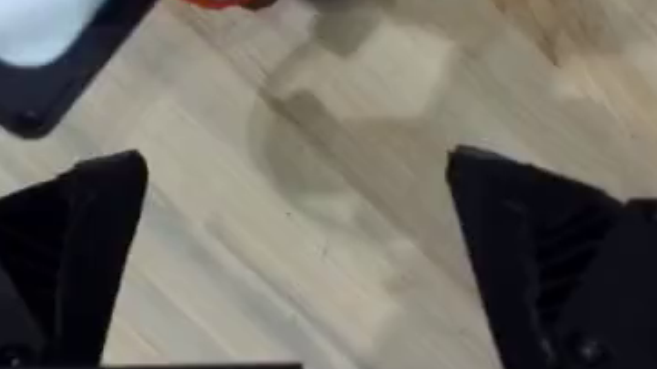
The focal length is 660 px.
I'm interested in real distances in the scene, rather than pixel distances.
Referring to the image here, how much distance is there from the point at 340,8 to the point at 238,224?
153 millimetres

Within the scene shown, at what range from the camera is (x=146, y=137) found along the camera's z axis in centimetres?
42.2

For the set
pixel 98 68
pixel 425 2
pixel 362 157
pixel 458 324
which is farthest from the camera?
pixel 458 324

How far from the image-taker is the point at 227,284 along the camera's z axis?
1.469 feet

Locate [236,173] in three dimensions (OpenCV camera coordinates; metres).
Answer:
(-0.059, -0.007, 0.425)

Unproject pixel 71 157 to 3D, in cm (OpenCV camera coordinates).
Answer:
(-17.0, -1.8, 43.0)

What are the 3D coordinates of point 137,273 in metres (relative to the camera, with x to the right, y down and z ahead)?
(-0.130, 0.060, 0.451)

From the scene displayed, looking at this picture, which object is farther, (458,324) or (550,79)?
(458,324)

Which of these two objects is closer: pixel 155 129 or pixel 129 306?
pixel 155 129

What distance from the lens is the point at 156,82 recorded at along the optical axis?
41.1 centimetres

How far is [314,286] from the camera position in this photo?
17.44 inches

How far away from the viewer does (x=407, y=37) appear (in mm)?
391

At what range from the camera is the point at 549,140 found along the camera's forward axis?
403mm

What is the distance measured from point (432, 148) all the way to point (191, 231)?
0.17 meters

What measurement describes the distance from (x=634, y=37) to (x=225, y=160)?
253 millimetres

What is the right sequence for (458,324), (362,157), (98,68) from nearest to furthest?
1. (98,68)
2. (362,157)
3. (458,324)

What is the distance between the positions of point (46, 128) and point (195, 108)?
0.924 ft

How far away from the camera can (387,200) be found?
42.2 cm

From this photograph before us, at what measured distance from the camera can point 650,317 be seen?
0.368 ft

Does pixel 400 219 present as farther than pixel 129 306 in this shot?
No

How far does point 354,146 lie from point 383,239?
0.06 meters

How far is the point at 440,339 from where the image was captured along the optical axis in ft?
1.46

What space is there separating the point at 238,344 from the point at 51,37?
0.37 m
